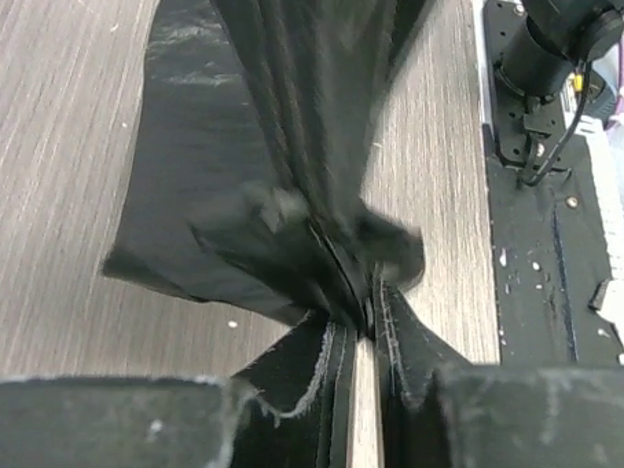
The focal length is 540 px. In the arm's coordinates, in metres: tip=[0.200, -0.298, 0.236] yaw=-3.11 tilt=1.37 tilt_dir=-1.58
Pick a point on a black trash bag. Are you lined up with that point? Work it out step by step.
Black trash bag: at (298, 116)
Going straight down, the gripper lands at: (362, 289)
Gap right in the image ≈ -0.023 m
Gap up in the image ≈ 0.011 m
Image right, in the arm's axes = (cos(yaw), sin(yaw)) = (cos(-3.11), sin(-3.11)) = (-1.000, -0.032)
Image up, in the arm's axes = (-sin(yaw), cos(yaw)) = (0.032, -1.000)
Move = gap right × image right + gap up × image up = -0.023 × (-1.000, -0.032) + 0.011 × (0.032, -1.000) = (0.023, -0.010) m
Target = tip + move = (0.200, -0.298) + (0.023, -0.010) = (0.223, -0.308) m
Distance to move = √(0.023² + (-0.010)²) = 0.025 m
Lined up (within 0.02 m)? 0.025 ≥ 0.02, so no
